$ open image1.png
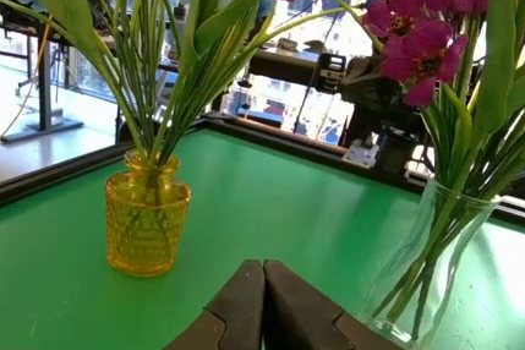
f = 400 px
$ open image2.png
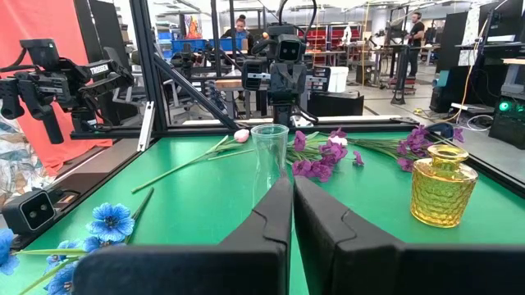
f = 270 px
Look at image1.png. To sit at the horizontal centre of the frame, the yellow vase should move right.
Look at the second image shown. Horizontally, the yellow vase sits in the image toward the right.
